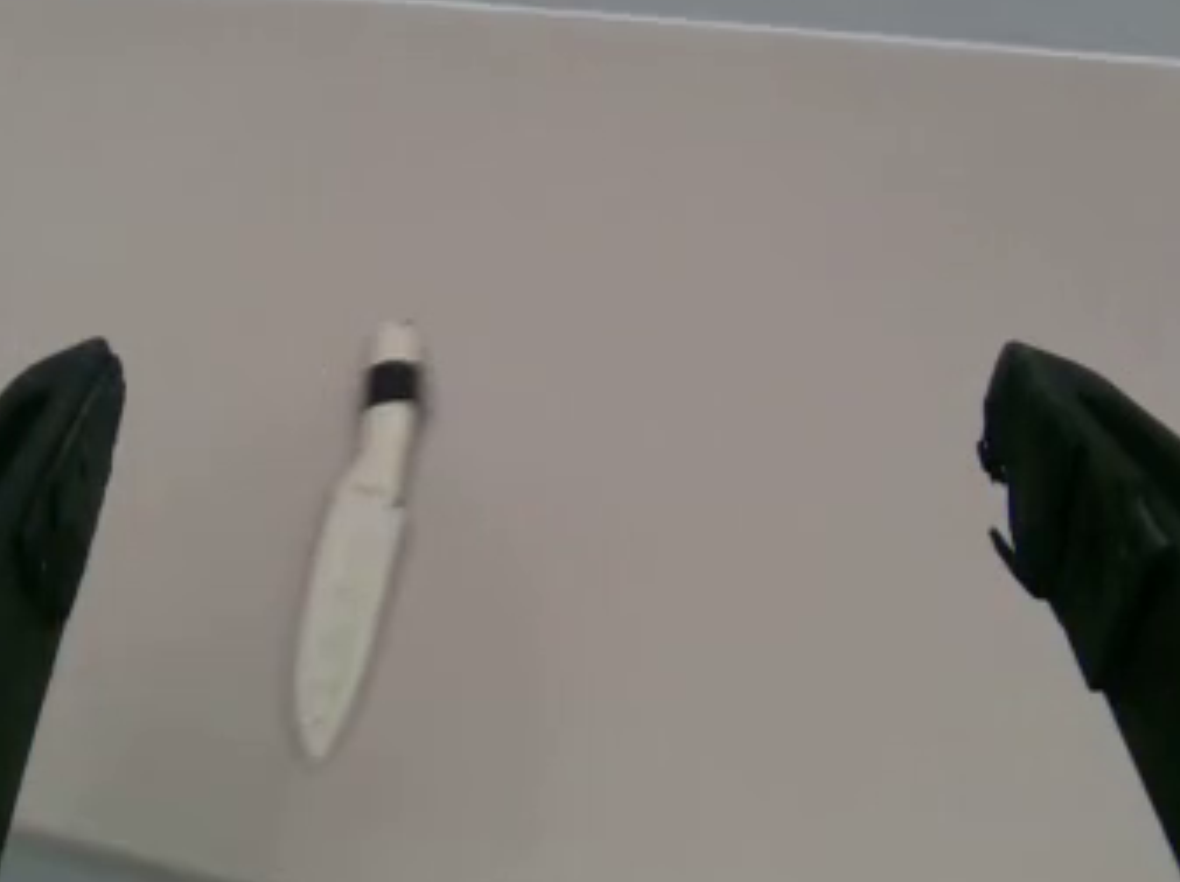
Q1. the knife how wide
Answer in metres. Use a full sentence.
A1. The width of the knife is 0.031 m.

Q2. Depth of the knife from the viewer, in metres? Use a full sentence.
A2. The camera depth at the knife is 0.407 m.

